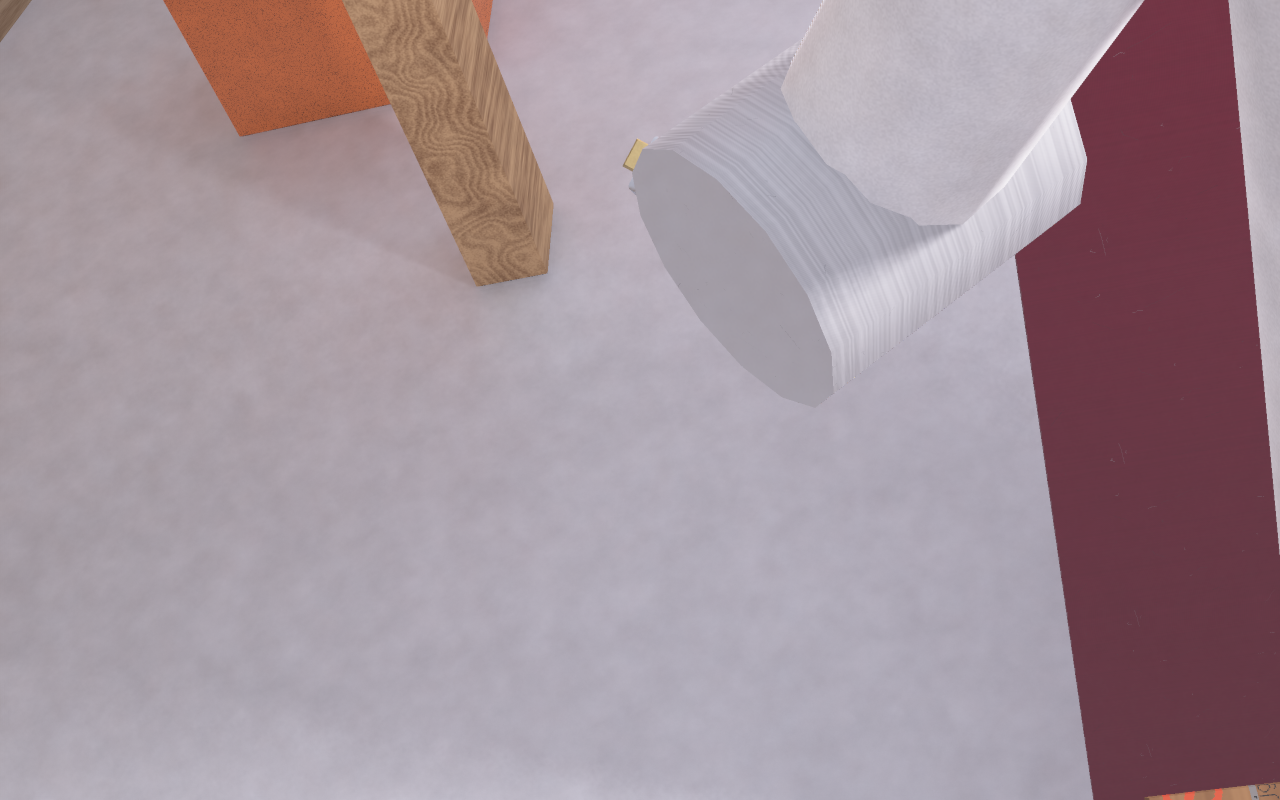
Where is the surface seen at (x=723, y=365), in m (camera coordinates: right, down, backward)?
(0.102, -0.042, -2.008)

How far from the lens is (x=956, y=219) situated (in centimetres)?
37.7

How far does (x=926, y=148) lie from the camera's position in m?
0.352

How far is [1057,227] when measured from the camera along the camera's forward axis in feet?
3.026

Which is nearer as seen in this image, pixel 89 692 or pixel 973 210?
pixel 973 210

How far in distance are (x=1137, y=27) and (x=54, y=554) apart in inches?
65.60

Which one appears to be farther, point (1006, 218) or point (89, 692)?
point (89, 692)

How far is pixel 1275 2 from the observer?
29.7 cm

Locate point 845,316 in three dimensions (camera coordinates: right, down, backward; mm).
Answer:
(46, -19, -371)

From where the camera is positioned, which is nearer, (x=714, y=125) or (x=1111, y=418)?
(x=714, y=125)

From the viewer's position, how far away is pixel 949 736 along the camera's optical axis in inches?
62.48

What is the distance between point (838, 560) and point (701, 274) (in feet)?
4.530

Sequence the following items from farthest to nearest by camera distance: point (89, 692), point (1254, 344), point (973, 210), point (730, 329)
point (89, 692) > point (1254, 344) > point (730, 329) > point (973, 210)

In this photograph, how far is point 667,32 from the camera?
252.3 centimetres

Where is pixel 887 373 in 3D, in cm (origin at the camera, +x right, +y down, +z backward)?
(29.0, -3.1, -192.6)

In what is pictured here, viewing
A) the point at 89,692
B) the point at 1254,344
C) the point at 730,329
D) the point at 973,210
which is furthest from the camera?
the point at 89,692

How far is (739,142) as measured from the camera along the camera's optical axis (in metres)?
0.373

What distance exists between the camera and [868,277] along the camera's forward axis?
0.371 metres

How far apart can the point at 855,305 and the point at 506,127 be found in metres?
1.800

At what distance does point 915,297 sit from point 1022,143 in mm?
45

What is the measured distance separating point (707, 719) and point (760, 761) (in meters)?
0.077

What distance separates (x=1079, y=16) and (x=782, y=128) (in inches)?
3.01

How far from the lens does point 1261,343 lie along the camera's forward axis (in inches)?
14.65
